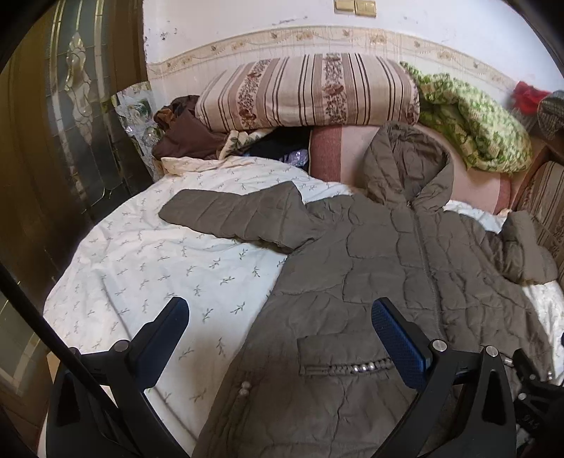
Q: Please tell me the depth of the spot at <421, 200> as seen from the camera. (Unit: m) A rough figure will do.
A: 0.48
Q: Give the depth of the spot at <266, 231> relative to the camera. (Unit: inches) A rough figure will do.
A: 16
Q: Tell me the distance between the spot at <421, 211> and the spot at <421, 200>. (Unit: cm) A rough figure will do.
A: 3
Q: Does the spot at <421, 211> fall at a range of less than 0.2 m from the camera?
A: No
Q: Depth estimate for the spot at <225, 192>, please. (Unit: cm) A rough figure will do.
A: 59
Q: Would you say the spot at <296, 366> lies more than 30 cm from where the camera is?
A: No
